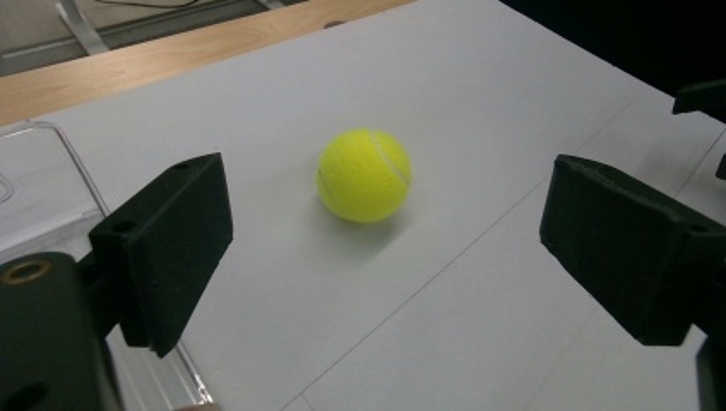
The range from the camera to pixel 156,160 is 287 mm.
The distance from the camera to pixel 122,100 is 323 mm.
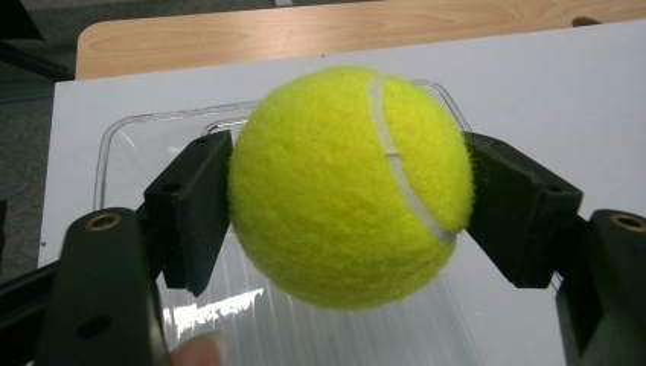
The range from the camera to pixel 550,253 is 79 mm.
The distance from the camera to pixel 511,293 is 195 mm.
